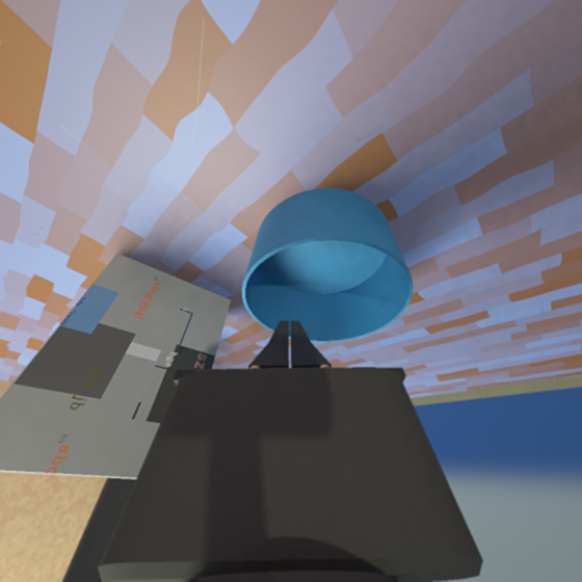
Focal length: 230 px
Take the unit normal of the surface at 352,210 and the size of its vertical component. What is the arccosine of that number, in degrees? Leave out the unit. 88
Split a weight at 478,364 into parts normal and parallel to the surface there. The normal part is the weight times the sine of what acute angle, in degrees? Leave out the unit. 90
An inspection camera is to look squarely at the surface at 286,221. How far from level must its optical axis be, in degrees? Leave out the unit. 2
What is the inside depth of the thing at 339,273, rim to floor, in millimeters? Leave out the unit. 59
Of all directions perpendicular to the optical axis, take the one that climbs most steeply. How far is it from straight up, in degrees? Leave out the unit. 39
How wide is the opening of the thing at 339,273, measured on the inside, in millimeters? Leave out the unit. 125
